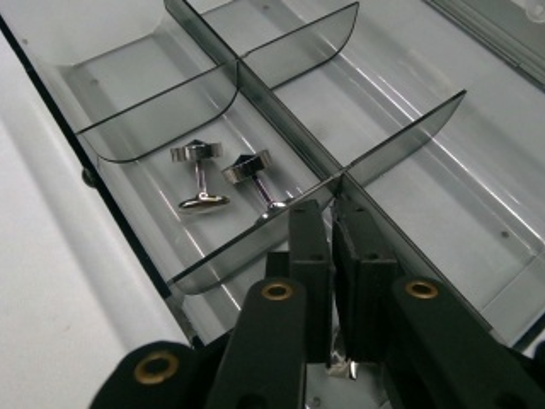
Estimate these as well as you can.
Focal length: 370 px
Is pixel column 286, row 215 further away from the camera than pixel column 324, row 157? Yes or no? no
Pixel column 38, row 212 further away than the divider at column 275, row 225? Yes or no? yes
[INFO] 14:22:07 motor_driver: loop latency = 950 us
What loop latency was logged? The logged loop latency was 950 us.
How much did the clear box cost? Can't tell from the photo.
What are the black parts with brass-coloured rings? The gripper's fingers.
So how far away from us is pixel column 51, row 135 in this picture? Answer in a sentence. As far as I can tell, pixel column 51, row 135 is 15.0 centimetres from the camera.
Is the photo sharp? It's a little soft and grainy, but the main objects are clear enough to make out.
What's the camera's distance to pixel column 394, row 17? Answer in a sentence. As far as I can tell, pixel column 394, row 17 is 17.9 centimetres from the camera.
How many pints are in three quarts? There are six pints in three quarts.
